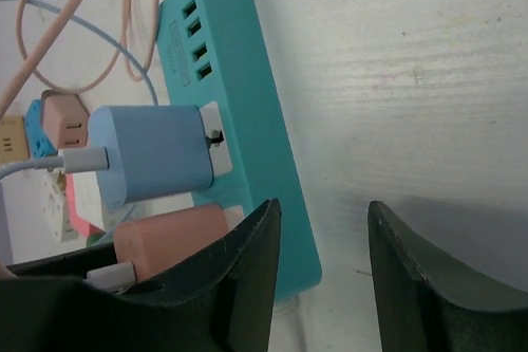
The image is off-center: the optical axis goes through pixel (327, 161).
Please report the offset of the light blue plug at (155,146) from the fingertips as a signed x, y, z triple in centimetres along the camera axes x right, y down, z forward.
(-7.2, -2.4, 2.8)

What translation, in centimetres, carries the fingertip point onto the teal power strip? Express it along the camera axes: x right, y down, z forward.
(-4.8, -5.9, 3.8)

